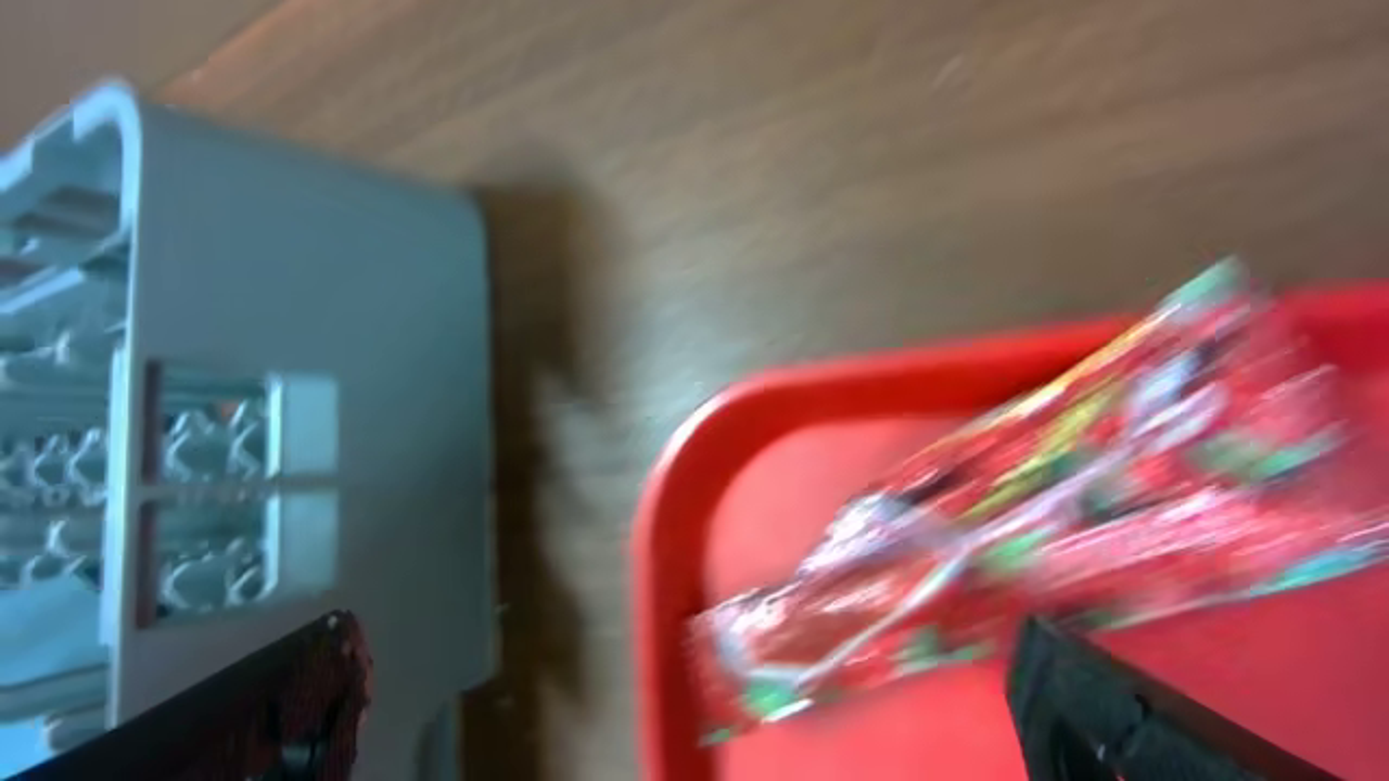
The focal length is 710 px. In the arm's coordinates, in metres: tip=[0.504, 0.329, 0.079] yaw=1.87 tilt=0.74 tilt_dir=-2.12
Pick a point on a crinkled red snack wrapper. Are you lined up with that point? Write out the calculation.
Crinkled red snack wrapper: pixel (1160, 491)
Spot straight below the gripper: (855, 573)
Error right in the image ≈ 0.057 m
Error up in the image ≈ 0.020 m
Image right, in the arm's axes = (cos(yaw), sin(yaw)) = (cos(1.87), sin(1.87)) = (-0.295, 0.956)
Image up, in the arm's axes = (-sin(yaw), cos(yaw)) = (-0.956, -0.295)
Move = error right × image right + error up × image up = 0.057 × (-0.295, 0.956) + 0.020 × (-0.956, -0.295) = (-0.036, 0.049) m
New position = tip + move = (0.504, 0.329) + (-0.036, 0.049) = (0.468, 0.378) m
Length of the move = √((-0.036)² + 0.049²) = 0.061 m
Lined up (within 0.02 m)? 0.061 ≥ 0.02, so no
